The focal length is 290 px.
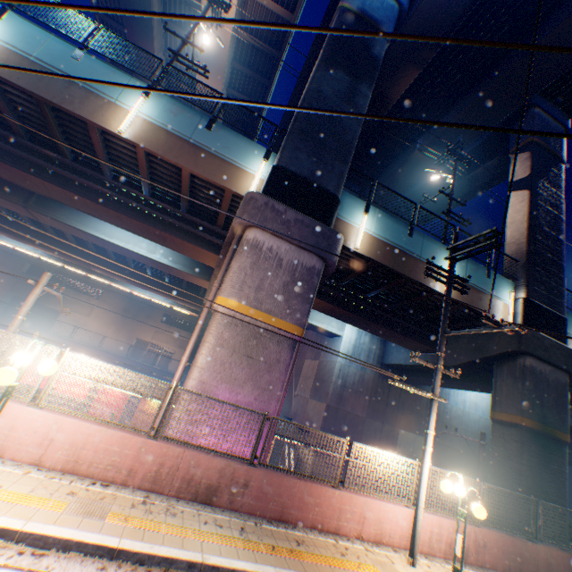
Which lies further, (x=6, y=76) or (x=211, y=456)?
(x=6, y=76)

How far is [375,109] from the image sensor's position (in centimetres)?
2186

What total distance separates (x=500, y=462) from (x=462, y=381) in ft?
15.5

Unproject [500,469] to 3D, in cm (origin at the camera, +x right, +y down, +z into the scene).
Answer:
(938, 801, 1248)

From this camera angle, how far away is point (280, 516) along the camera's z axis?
7055 mm

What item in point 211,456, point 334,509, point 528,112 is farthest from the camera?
point 528,112

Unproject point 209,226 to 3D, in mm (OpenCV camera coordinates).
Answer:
(-3684, -2866, 13789)

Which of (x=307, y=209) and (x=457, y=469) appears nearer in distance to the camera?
(x=307, y=209)

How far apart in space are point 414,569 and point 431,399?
4.03 m

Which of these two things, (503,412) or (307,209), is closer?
(307,209)

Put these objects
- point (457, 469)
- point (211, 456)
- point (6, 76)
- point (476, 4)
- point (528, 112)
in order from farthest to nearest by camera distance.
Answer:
point (457, 469)
point (528, 112)
point (476, 4)
point (6, 76)
point (211, 456)

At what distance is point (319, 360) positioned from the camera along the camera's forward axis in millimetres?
23250

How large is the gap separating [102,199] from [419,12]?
64.9ft

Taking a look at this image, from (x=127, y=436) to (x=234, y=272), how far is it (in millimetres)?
5423

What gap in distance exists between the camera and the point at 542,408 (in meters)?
13.0

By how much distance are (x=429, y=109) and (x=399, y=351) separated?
18.7 m

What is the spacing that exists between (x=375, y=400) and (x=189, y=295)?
19.8 m

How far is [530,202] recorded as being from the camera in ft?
54.0

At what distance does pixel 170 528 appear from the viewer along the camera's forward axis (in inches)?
210

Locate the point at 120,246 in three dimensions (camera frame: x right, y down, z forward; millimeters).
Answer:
(-10335, -2479, 17828)

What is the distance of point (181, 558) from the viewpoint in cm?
467

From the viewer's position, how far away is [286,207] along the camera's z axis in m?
10.9

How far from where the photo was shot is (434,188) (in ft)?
86.5
